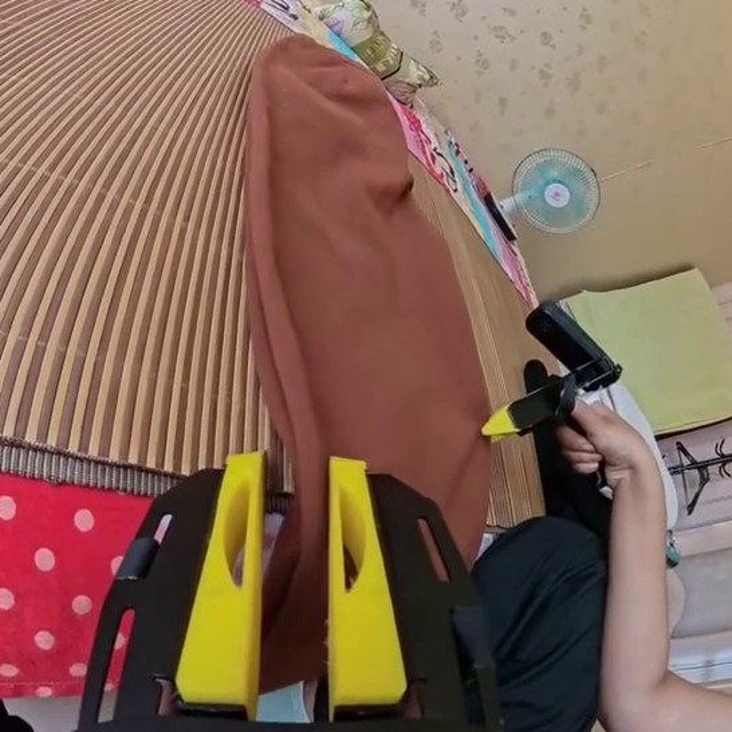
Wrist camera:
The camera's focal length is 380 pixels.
<question>Pixel (508,547) from the small fan near (555,191), distance? A rough figure will do.</question>
<answer>Roughly 1711 mm</answer>
<question>What's the camera's distance to pixel (508,547)? A rough figure will do.</question>
<answer>Roughly 432 mm</answer>
<question>Can you see whether the small fan near (555,191) or pixel (52,563) is farther from the camera?</question>
<answer>The small fan near (555,191)</answer>
